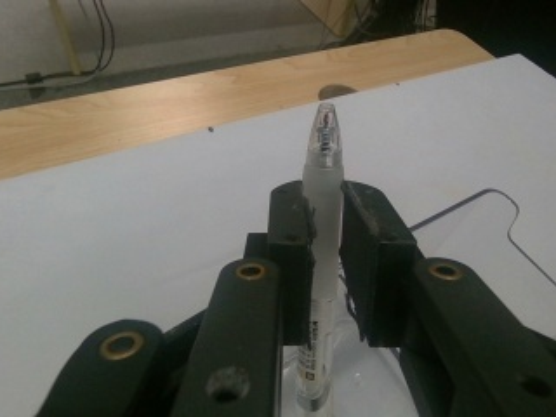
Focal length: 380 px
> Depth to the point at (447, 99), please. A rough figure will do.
38 cm.
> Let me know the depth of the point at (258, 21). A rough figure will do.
178 cm.
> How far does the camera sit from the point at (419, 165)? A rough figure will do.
31 cm.
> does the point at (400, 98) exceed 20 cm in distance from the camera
Yes.
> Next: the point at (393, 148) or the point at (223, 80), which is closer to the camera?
The point at (393, 148).
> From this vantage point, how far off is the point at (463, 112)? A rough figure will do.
37 cm.
